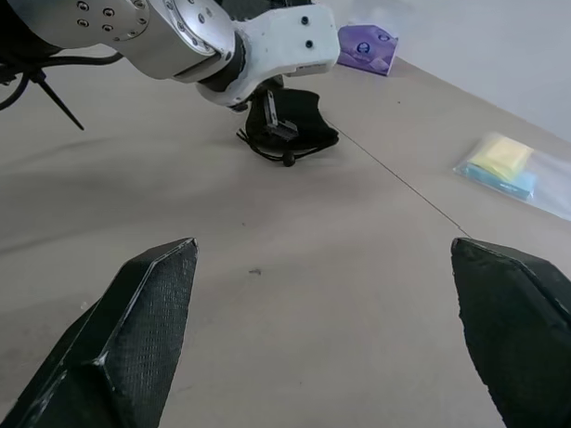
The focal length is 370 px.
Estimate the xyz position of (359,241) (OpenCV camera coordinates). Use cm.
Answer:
(6.2, 2.3, 30.7)

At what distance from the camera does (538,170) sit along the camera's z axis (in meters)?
0.45

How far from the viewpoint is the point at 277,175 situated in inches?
14.35

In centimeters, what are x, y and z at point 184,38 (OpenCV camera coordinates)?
(-6.3, -11.0, 22.8)

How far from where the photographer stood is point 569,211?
390 mm

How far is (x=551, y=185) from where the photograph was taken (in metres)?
0.42

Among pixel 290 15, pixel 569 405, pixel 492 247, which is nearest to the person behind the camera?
pixel 569 405

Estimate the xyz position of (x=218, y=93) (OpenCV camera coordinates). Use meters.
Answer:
(-0.055, -0.100, 0.303)

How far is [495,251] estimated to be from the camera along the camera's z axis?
0.08 meters

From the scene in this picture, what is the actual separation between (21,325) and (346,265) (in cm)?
21.2

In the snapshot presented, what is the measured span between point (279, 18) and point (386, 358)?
0.824 ft

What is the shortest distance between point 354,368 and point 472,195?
0.868 feet

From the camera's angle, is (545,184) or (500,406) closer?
(500,406)

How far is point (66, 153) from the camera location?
0.33 m

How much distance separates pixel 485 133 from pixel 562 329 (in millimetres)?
548

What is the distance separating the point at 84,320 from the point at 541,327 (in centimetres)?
8.0

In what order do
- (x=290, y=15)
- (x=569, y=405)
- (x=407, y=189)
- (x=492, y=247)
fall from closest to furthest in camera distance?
1. (x=569, y=405)
2. (x=492, y=247)
3. (x=290, y=15)
4. (x=407, y=189)

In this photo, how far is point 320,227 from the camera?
1.027ft

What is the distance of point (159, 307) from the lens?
0.07 metres

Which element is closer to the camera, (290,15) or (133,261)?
(133,261)

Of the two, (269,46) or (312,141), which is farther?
(312,141)

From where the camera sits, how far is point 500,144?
47.4 centimetres

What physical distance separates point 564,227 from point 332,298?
278 mm
